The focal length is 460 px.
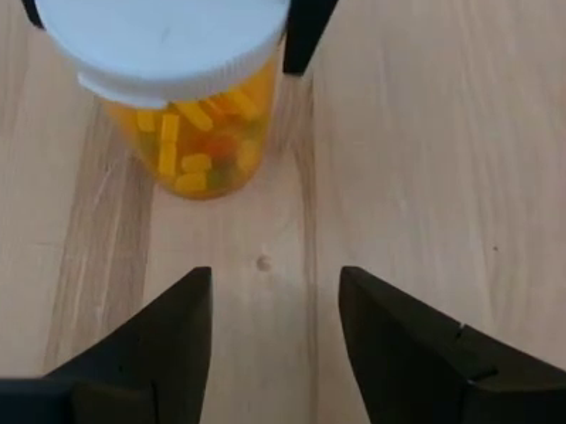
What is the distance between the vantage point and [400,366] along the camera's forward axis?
78mm

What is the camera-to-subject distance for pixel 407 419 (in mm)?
76

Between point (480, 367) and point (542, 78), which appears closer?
point (480, 367)

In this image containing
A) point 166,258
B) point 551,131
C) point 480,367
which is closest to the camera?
point 480,367

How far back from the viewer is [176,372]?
0.067 metres

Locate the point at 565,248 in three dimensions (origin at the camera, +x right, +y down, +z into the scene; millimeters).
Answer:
(79, 10, 138)

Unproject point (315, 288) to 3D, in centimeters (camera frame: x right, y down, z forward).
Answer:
(0.8, 2.1, 12.9)

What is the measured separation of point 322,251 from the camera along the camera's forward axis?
0.132 meters

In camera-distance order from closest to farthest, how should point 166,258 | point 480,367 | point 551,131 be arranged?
1. point 480,367
2. point 166,258
3. point 551,131

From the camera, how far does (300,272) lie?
0.130 m

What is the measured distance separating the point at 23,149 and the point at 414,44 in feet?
0.430

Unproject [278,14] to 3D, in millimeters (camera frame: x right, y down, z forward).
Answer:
(-1, -34, 78)

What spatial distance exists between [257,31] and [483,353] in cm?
6.0

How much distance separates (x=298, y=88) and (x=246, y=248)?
0.055 metres

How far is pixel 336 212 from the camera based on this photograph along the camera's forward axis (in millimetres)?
136

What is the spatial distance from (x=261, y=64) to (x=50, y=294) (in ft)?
0.292

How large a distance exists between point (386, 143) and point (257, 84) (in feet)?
0.226

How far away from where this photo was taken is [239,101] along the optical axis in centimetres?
8.6

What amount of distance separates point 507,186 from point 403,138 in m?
0.033

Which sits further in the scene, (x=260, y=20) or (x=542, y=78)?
(x=542, y=78)

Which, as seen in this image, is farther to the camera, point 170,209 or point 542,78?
point 542,78

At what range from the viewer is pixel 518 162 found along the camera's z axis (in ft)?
0.477

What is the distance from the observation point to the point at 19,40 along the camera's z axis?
0.147 m
